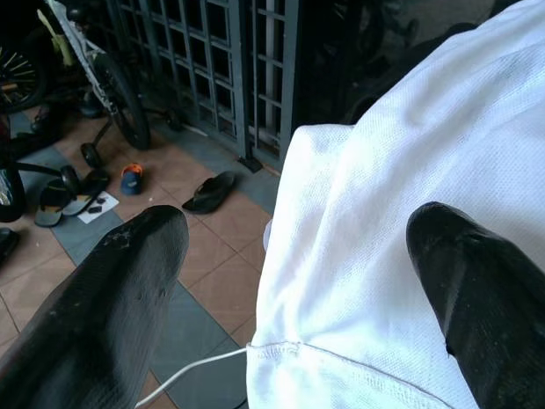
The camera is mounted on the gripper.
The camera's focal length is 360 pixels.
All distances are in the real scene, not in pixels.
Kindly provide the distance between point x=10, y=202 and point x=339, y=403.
1198 millimeters

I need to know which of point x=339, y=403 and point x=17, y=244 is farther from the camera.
Point x=17, y=244

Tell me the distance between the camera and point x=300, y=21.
956 millimeters

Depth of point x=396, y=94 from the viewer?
147 millimeters

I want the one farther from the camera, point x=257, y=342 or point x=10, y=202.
Point x=10, y=202

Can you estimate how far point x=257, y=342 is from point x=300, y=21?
941 millimeters

